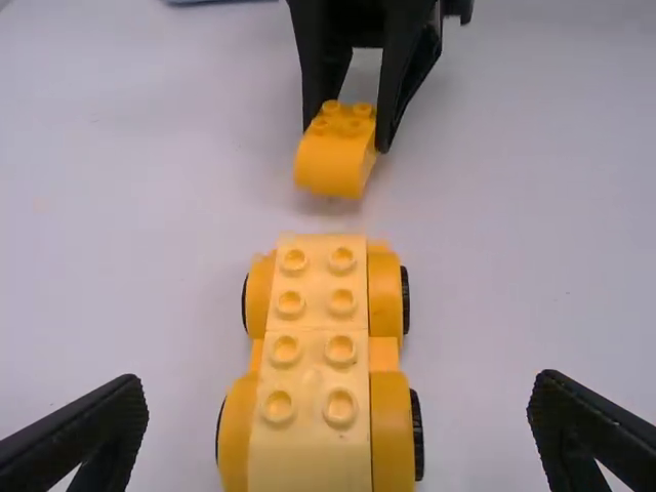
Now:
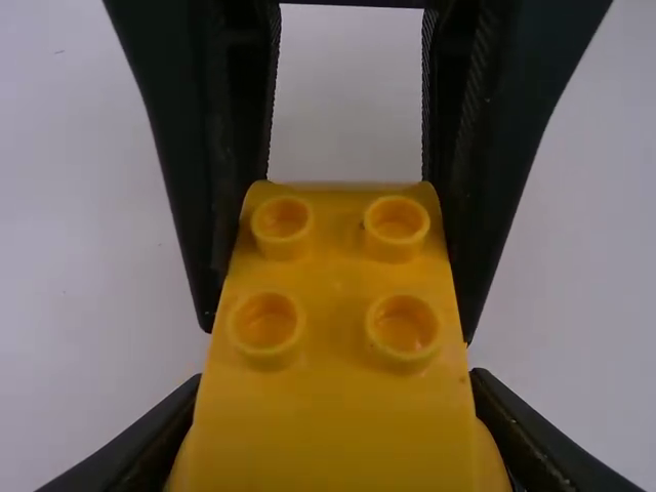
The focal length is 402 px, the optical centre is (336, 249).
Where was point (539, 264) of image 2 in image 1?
[466, 285]
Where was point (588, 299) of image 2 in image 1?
[500, 310]
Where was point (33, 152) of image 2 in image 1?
[88, 214]
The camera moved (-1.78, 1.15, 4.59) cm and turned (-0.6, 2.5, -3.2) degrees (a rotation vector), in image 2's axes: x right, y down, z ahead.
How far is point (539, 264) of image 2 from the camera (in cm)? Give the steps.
Match in image 1: (466, 285)
Lens distortion: small
Without the rotation = (466, 285) rotated by (0.6, -2.5, 3.2) degrees = (445, 287)
Disparity in x = 445 - 539 = -94 px
Pixels from centre = 445 - 336 = 109 px
Depth = (focal length * move right - pixels from centre * move ahead) / disparity = (402 * (-1.78) - 109 * 4.59) / (-94) = (-715.56 - 500.31) / (-94) = -1215.87 / (-94) = 12.9 cm
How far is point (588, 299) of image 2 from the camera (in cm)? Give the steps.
Match in image 1: (500, 310)
Lens distortion: small
Without the rotation = (500, 310) rotated by (0.6, -2.5, 3.2) degrees = (476, 313)
Disparity in x = 476 - 588 = -112 px
Pixels from centre = 476 - 336 = 140 px
Depth = (focal length * move right - pixels from centre * move ahead) / disparity = (402 * (-1.78) - 140 * 4.59) / (-112) = (-715.56 - 642.6) / (-112) = -1358.16 / (-112) = 12.1 cm
